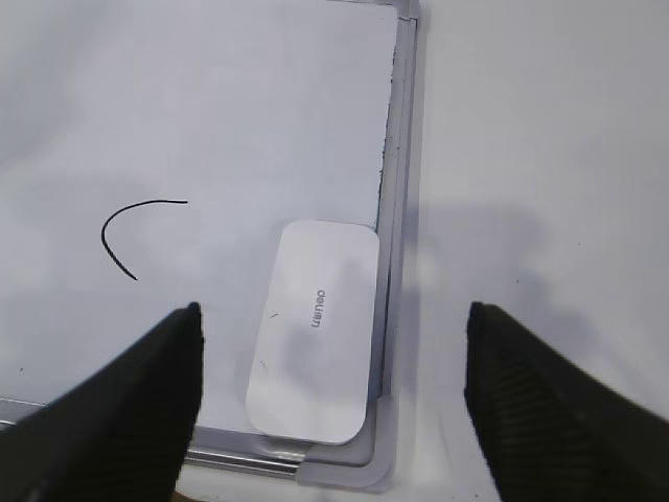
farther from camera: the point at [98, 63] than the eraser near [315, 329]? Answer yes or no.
Yes.
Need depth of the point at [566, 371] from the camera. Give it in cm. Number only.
8.7
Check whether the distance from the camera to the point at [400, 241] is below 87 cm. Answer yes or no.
Yes.
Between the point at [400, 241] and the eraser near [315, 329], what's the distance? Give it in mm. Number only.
104
